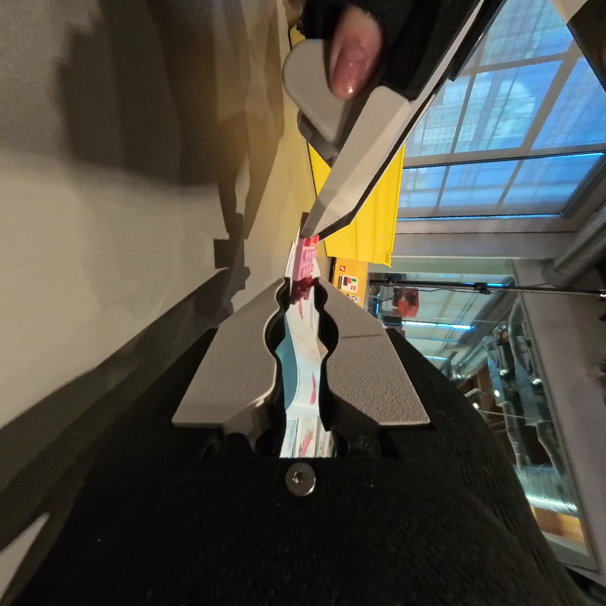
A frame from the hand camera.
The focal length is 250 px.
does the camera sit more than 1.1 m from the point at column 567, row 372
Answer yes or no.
yes

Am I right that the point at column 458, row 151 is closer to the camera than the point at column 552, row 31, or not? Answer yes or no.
no

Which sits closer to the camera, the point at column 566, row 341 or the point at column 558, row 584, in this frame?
the point at column 558, row 584

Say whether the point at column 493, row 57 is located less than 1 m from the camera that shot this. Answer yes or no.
no

